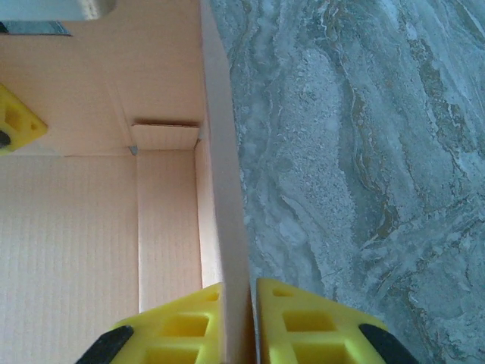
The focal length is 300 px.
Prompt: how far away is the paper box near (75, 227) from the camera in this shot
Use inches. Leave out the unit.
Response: 6.7

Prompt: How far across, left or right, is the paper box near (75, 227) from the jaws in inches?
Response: left by 3.9

